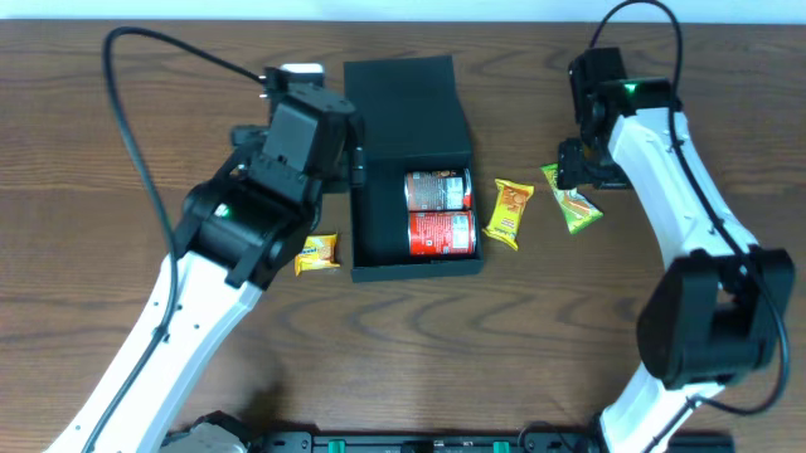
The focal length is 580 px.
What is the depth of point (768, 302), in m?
0.46
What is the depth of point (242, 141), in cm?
58.9
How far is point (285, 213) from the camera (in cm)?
42.7
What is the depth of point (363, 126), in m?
0.60
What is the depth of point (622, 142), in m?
0.57
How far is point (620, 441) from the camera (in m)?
0.65
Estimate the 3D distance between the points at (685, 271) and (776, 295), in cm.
7.7
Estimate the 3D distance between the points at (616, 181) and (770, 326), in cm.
31.5
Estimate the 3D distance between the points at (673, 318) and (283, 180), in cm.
33.4
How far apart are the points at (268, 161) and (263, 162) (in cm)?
0.5
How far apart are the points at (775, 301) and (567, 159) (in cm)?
36.0
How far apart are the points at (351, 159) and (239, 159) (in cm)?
11.6
